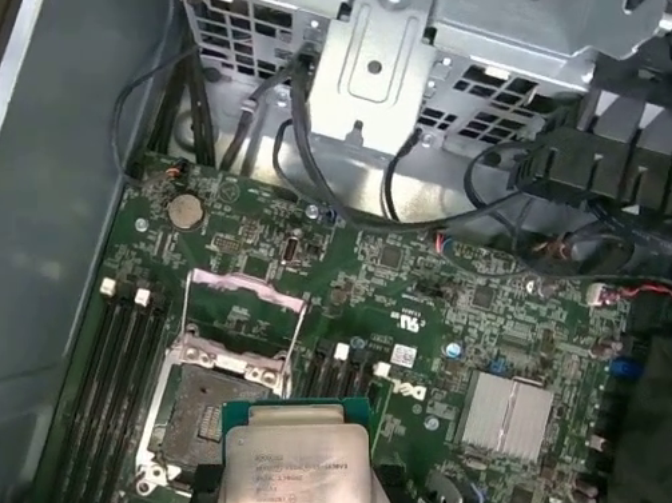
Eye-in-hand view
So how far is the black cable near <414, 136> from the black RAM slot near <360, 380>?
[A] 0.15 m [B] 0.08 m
[A] 0.15 m
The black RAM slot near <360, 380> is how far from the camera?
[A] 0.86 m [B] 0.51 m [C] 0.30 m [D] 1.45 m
[C] 0.30 m
